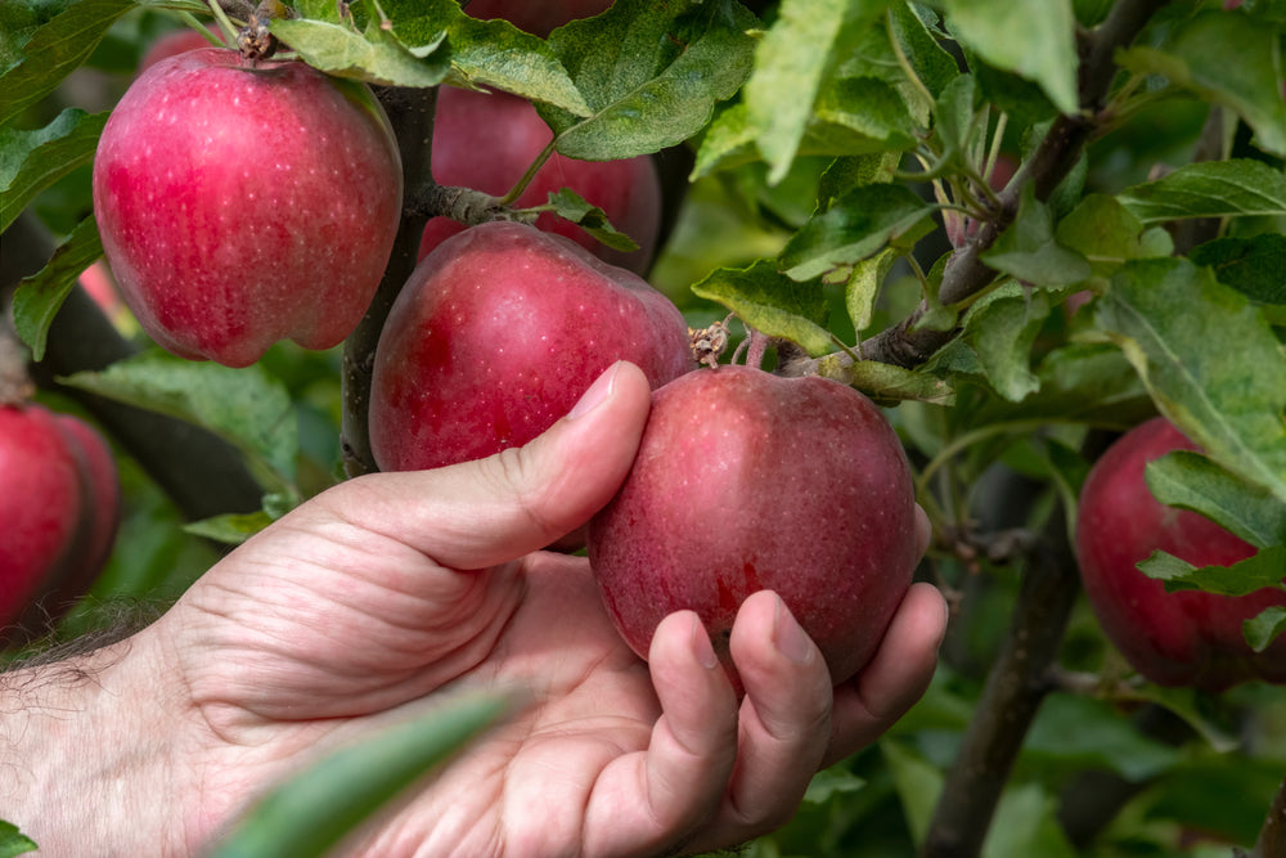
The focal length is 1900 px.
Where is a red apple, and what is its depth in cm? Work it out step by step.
Position in the image: (761, 512)
Edge pixels: (592, 520), (913, 512)
Span in the image = sqrt((913 - 592)^2 + (520 - 512)^2) = 321 px
Physical span ≈ 6.8 cm
Depth = focal length * physical span / span in the image = 1900 * 6.8 / 321 = 40.2 cm
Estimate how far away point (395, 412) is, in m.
0.437
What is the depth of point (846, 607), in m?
0.405
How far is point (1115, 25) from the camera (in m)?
0.354
